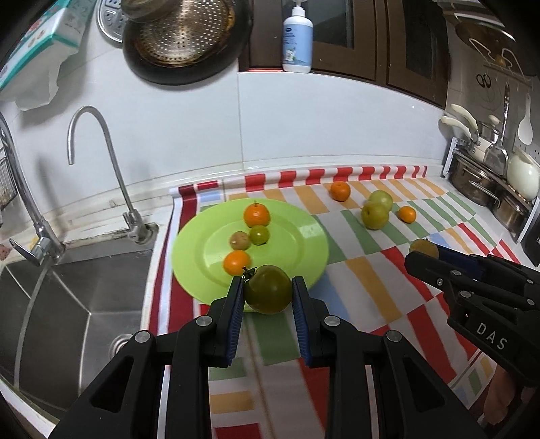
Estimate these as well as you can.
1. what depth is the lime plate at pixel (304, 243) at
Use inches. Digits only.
11.5
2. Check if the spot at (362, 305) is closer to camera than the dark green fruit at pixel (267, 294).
No.
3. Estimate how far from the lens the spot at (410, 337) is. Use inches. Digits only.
7.0
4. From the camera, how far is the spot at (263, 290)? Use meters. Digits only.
0.106
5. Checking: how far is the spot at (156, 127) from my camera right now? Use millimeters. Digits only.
318
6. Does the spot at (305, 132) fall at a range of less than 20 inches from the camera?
Yes.
